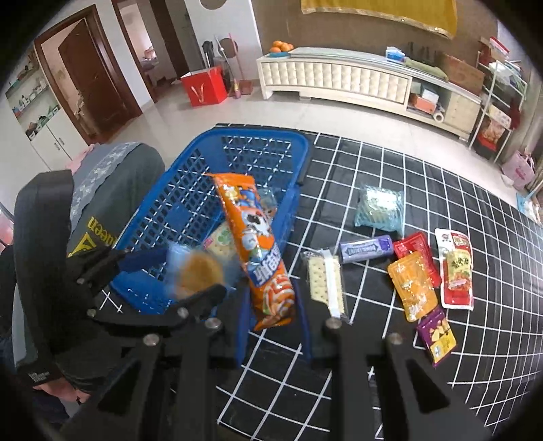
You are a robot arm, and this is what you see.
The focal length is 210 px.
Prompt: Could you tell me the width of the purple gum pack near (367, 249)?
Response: About 29mm.

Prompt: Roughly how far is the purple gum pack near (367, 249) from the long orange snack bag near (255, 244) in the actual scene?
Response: That's roughly 205mm.

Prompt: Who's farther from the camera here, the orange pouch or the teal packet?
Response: the teal packet

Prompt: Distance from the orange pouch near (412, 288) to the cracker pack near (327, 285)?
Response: I get 124mm.

